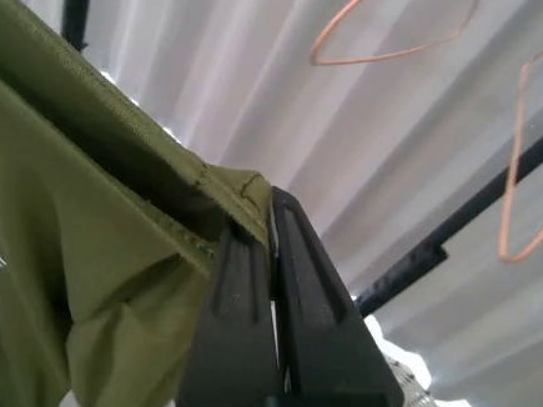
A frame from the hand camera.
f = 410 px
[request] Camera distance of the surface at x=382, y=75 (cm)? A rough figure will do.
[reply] 111 cm
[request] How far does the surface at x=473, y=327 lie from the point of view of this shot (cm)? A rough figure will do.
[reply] 127 cm
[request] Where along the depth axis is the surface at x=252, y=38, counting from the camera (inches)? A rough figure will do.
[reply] 49 in
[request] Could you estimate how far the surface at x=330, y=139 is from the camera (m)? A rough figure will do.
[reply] 1.25 m
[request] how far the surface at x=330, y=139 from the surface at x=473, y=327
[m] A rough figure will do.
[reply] 0.71 m
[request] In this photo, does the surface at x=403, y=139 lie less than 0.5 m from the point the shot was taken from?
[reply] nope
